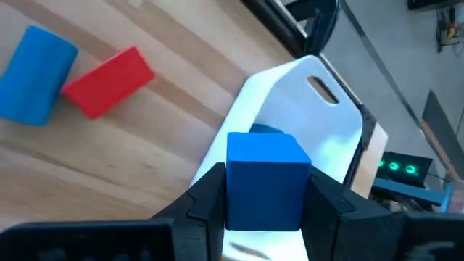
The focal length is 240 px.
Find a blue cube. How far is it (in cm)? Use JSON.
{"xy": [264, 170], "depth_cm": 8.3}
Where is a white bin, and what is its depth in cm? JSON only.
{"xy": [238, 109], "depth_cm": 25.5}
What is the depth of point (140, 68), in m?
0.188
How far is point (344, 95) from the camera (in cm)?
26.3
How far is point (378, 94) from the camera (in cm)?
266.0
